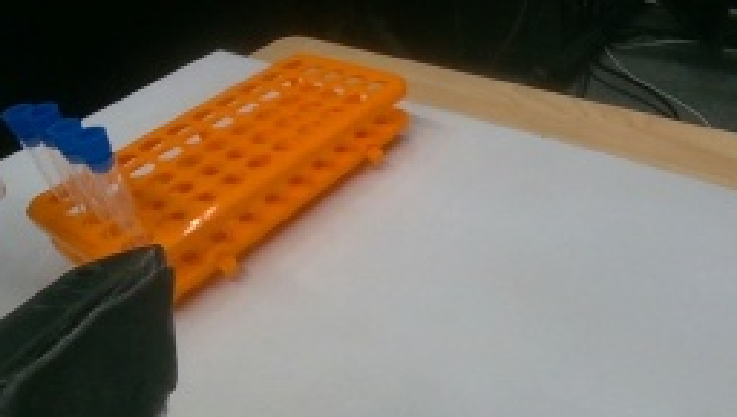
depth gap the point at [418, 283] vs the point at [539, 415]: 81 millimeters
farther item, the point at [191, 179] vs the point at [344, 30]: the point at [344, 30]
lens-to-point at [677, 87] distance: 1674 millimeters
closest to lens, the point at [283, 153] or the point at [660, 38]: the point at [283, 153]
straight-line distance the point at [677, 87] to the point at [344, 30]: 931 millimeters
